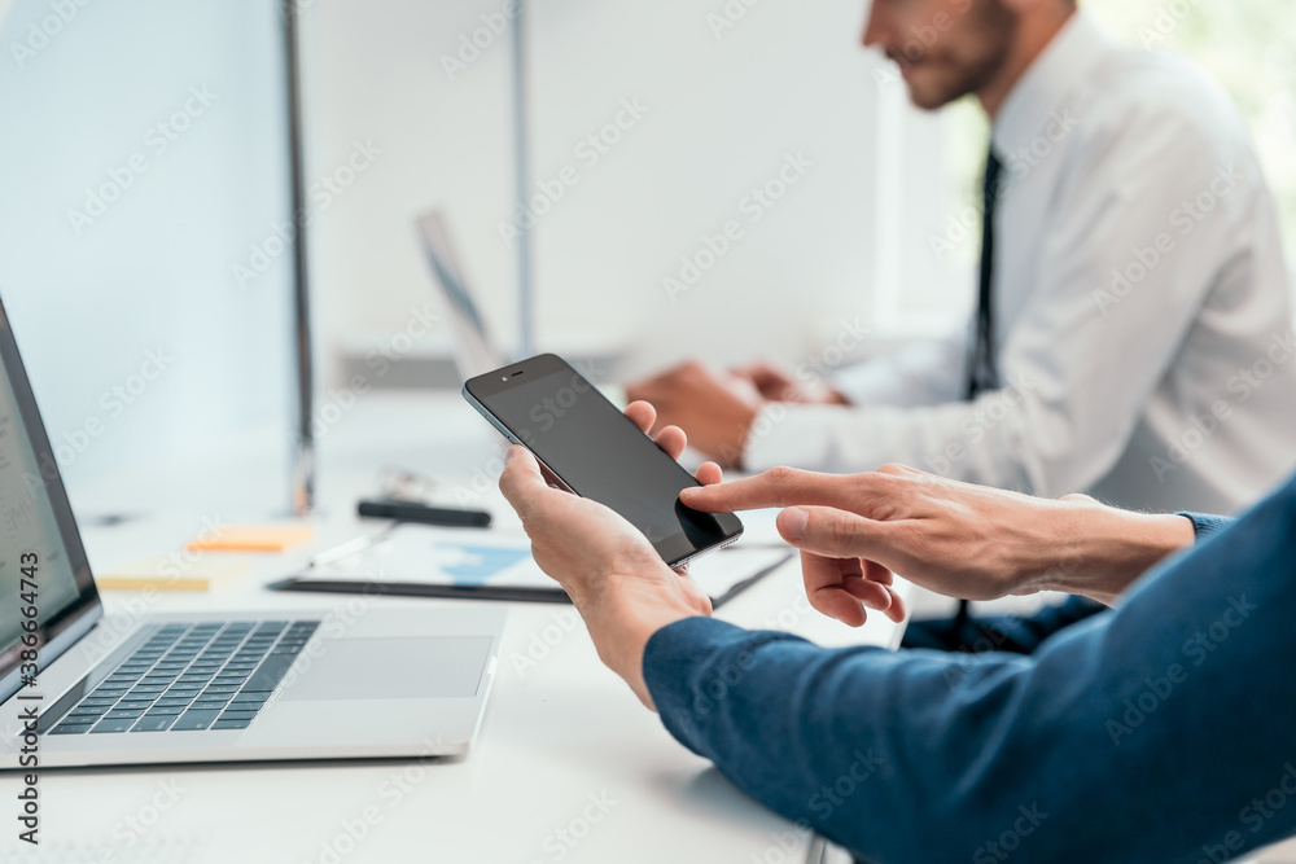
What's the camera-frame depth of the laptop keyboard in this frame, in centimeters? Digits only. 67.7
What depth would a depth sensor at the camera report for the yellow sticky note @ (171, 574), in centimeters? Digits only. 84.2
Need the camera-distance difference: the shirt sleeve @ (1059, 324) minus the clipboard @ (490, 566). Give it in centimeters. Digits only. 25.4
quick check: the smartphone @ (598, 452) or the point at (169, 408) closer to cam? smartphone @ (598, 452)
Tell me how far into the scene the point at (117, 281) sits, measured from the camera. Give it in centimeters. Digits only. 116.3
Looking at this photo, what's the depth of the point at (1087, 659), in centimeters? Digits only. 53.7
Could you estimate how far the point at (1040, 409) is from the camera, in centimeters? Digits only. 112.5
